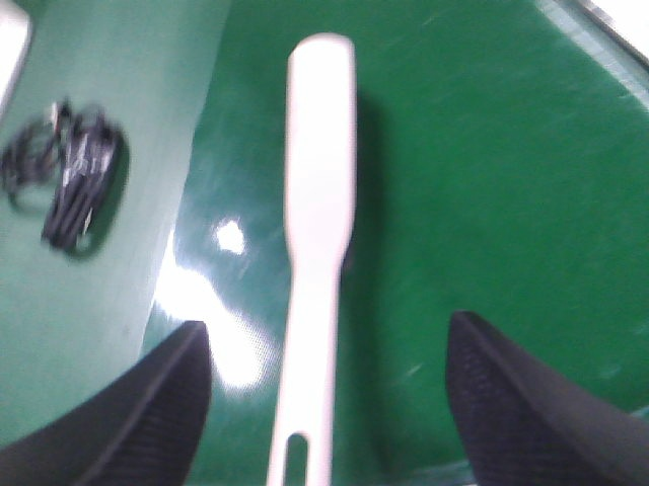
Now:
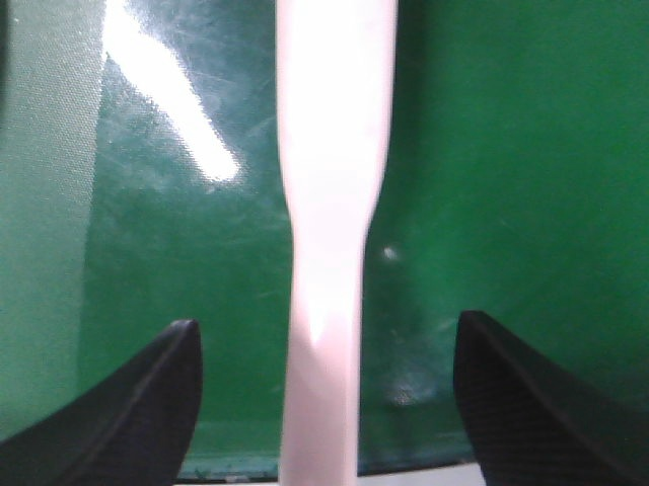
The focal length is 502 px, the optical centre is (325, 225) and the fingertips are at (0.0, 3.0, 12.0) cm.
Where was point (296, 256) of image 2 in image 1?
[294, 278]
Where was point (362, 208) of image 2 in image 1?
[338, 238]
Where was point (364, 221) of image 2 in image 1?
[339, 250]
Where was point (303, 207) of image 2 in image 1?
[300, 244]
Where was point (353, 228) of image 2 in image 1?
[331, 254]
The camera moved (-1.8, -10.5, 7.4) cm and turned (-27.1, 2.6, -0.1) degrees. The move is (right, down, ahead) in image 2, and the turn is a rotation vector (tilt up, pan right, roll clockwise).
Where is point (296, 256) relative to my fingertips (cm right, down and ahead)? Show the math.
Same point in image 1: (294, 278)
Lens distortion: small
Without the rotation = (294, 278) rotated by (27.1, -2.6, 0.1) degrees = (268, 31)
Disparity in y = 31 - 256 = -225 px
Pixels from centre = 31 - 225 = -194 px
Depth = (focal length · move down - pixels from centre · move ahead) / disparity = (502 · (-10.5) - (-194) · 7.4) / (-225) = (-5271 - (-1435.6)) / (-225) = -3835.4 / (-225) = 17.0 cm
Right of the camera = (x - centre x) · depth / focal length = (296 - 325) · 17.0 / 502 = -1.0 cm
Down from the camera = (y - centre y) · depth / focal length = (256 - 225) · 17.0 / 502 = 1.0 cm
Offset = (right, down, depth) - fingertips = (-1.0, 1.0, 17.0) - (0.0, 3.0, 12.0) = (-1.0, -2.0, 5.0) cm
Between the fingers? no
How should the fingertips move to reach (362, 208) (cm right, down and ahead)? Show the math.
Same point in image 1: (338, 238)
Lens distortion: small
Without the rotation = (338, 238) rotated by (27.1, -2.6, 0.1) degrees = (315, -16)
Disparity in y = -16 - 208 = -224 px
Pixels from centre = -16 - 225 = -241 px
Depth = (focal length · move down - pixels from centre · move ahead) / disparity = (502 · (-10.5) - (-241) · 7.4) / (-224) = (-5271 - (-1783.4)) / (-224) = -3487.6 / (-224) = 15.6 cm
Right of the camera = (x - centre x) · depth / focal length = (362 - 325) · 15.6 / 502 = 1.1 cm
Down from the camera = (y - centre y) · depth / focal length = (208 - 225) · 15.6 / 502 = -0.5 cm
Offset = (right, down, depth) - fingertips = (1.1, -0.5, 15.6) - (0.0, 3.0, 12.0) = (1.1, -3.5, 3.6) cm
Between the fingers? no
